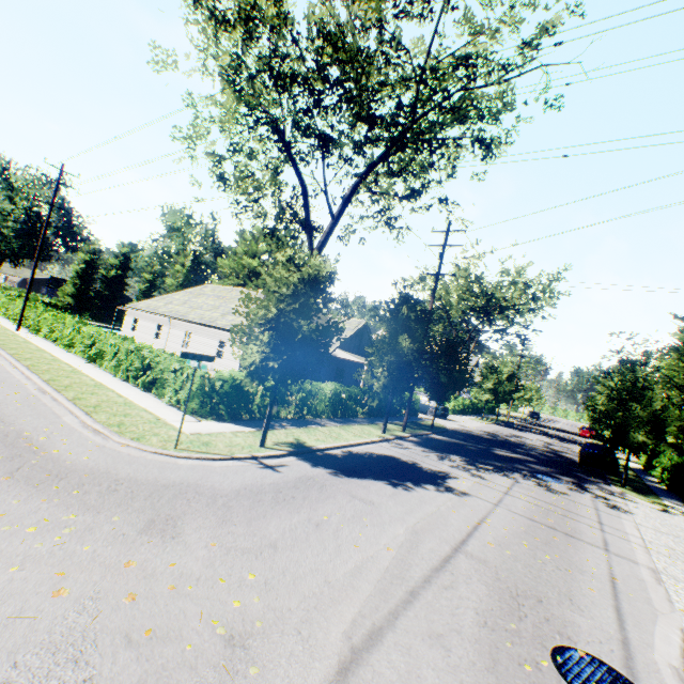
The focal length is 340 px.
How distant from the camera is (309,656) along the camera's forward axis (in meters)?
3.79

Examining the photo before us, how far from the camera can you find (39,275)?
78.8 meters

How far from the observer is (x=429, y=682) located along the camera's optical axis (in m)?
3.81

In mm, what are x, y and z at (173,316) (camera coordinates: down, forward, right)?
(-2281, 31062, -15289)

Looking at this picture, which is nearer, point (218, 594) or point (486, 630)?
point (218, 594)

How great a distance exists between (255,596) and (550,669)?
392cm

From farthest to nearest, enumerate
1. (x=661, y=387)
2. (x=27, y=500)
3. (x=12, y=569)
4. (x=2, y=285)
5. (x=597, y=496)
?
1. (x=2, y=285)
2. (x=661, y=387)
3. (x=597, y=496)
4. (x=27, y=500)
5. (x=12, y=569)

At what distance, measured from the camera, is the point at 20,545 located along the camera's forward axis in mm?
4422

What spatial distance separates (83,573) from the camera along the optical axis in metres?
4.21

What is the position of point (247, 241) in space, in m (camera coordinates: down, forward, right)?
(-19.92, 67.44, -18.65)

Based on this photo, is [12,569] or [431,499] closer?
[12,569]

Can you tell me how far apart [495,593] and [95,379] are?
1558 centimetres

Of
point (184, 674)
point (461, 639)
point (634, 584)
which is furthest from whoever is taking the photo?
point (634, 584)

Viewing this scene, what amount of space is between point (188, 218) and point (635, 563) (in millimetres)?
78706

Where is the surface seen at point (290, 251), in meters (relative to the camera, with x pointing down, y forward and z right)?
(-2.70, 10.22, -1.55)

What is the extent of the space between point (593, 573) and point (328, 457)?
7166 millimetres

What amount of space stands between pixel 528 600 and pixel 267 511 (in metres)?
4.88

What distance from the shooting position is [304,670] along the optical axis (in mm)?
3607

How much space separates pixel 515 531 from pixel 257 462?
6.93 m

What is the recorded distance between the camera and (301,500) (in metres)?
7.64

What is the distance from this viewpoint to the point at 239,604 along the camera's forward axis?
4281 mm

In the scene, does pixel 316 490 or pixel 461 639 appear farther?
pixel 316 490

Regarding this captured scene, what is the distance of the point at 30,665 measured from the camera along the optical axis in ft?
10.0
